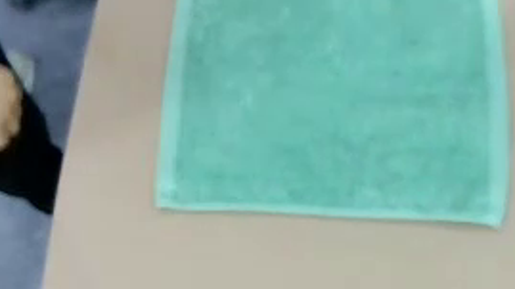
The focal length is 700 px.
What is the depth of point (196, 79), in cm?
70.7
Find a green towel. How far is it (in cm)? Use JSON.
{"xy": [335, 83], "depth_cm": 69.1}
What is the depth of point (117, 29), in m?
0.734
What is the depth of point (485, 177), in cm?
65.4
